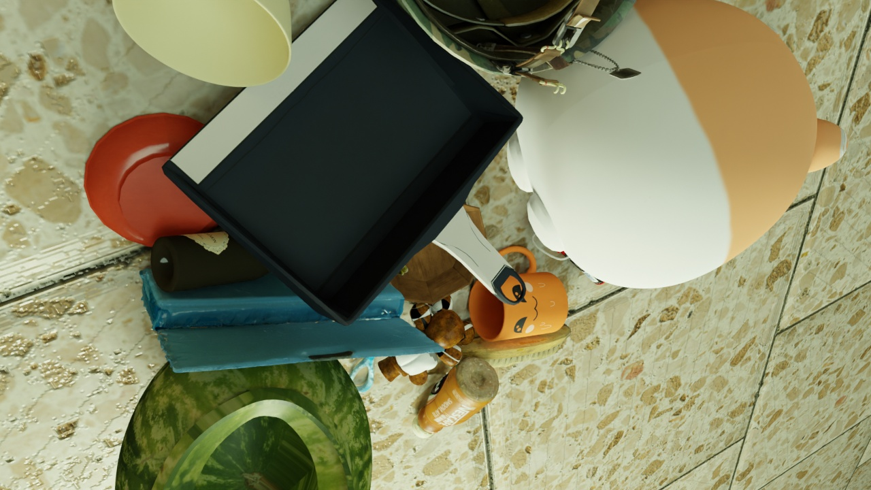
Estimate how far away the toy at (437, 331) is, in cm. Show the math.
Edge pixels: (444, 298), (392, 380)
True span ≈ 11.3 cm
Span in pixels = √((444 − 392)² + (380 − 298)²) = 97 px
Focal length ≈ 620 px
Depth = focal length × true span / span in pixels = 620 × 11.3 / 97 = 72.2 cm
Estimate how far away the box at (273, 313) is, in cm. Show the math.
Edge pixels: (153, 329), (434, 342)
True span ≈ 25.1 cm
Span in pixels = √((434 − 153)² + (342 − 329)²) = 281 px
Depth = focal length × true span / span in pixels = 620 × 25.1 / 281 = 55.4 cm
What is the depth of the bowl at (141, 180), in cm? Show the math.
Edge pixels: (150, 113), (150, 246)
True span ≈ 11.1 cm
Span in pixels = 246 − 113 = 133 px
Depth = focal length × true span / span in pixels = 620 × 11.1 / 133 = 51.7 cm
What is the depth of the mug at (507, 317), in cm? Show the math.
Edge pixels: (468, 297), (567, 297)
True span ≈ 12.2 cm
Span in pixels = 567 − 468 = 99 px
Depth = focal length × true span / span in pixels = 620 × 12.2 / 99 = 76.4 cm
